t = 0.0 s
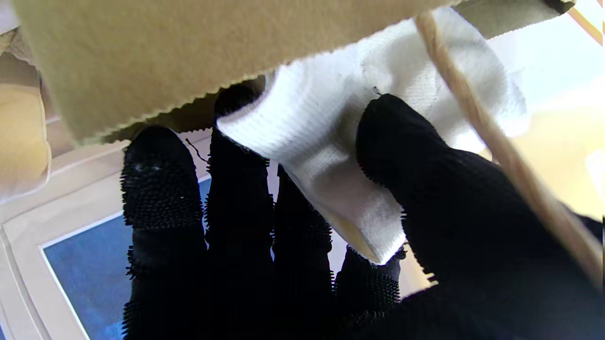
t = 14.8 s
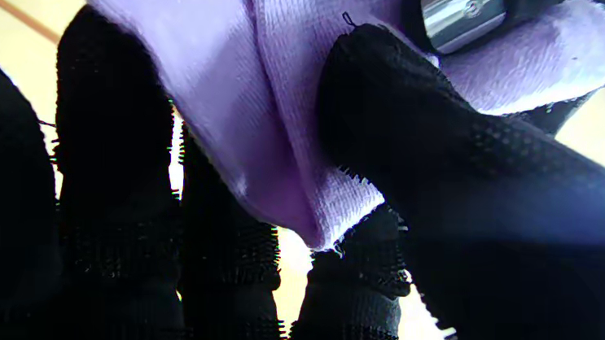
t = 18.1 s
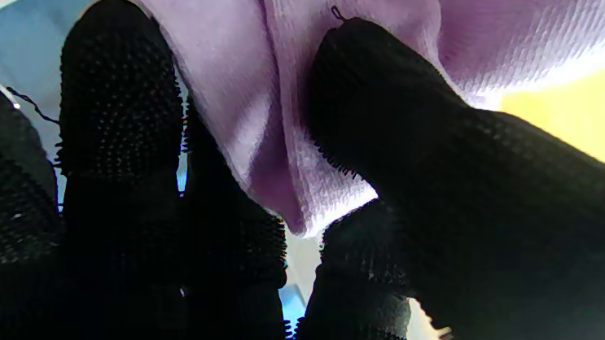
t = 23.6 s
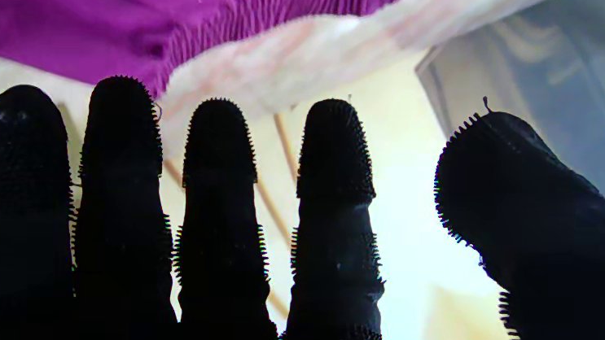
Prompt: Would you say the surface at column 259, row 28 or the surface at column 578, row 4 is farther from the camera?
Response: the surface at column 578, row 4

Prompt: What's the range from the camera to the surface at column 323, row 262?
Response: 105 mm

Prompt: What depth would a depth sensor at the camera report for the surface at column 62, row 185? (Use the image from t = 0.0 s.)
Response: 251 mm

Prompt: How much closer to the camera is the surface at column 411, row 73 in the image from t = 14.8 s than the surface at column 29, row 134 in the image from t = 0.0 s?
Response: 183 mm

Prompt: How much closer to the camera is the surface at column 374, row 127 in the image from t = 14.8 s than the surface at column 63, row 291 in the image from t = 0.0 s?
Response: 177 mm

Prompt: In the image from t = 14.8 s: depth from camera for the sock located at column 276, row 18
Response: 84 mm

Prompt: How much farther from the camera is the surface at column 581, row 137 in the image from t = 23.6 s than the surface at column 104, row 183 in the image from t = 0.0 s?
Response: 563 mm

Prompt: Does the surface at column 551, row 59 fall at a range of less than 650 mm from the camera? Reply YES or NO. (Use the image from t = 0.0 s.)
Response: YES

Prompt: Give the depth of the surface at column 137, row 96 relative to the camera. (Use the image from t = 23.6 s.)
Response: 93 mm

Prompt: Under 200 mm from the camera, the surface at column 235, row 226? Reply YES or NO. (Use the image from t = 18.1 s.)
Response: YES

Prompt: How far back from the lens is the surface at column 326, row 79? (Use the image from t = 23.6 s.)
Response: 539 mm

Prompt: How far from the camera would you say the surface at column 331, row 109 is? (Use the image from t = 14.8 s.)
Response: 83 mm

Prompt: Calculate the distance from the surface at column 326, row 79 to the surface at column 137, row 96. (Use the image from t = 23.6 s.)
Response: 459 mm

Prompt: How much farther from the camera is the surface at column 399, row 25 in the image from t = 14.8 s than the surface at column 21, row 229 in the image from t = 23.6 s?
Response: 22 mm

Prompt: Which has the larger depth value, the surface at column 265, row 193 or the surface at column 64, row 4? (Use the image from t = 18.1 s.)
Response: the surface at column 64, row 4

